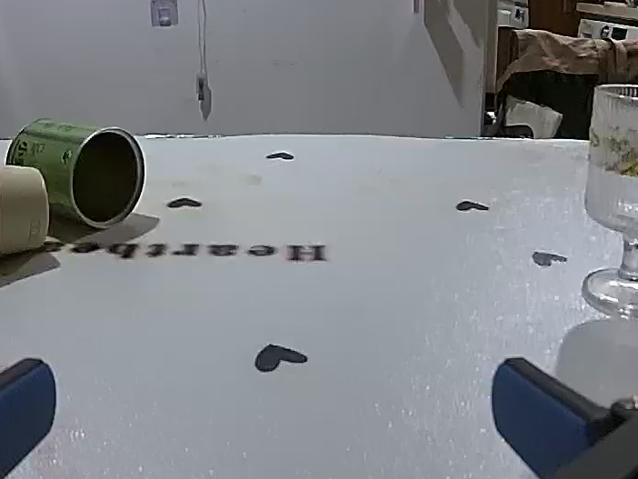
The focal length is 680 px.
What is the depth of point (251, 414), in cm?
27.0
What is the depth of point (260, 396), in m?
0.28
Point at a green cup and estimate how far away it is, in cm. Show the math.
Location: (110, 191)
Opposite edges: (69, 216), (81, 124)
Size in pixels = sqrt((81 - 69)**2 + (216 - 124)**2) = 93 px
Physical size ~ 6.5 cm
Depth = focal length * physical size / size in pixels = 680 * 6.5 / 93 = 47.5 cm
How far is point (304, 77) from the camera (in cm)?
133.8
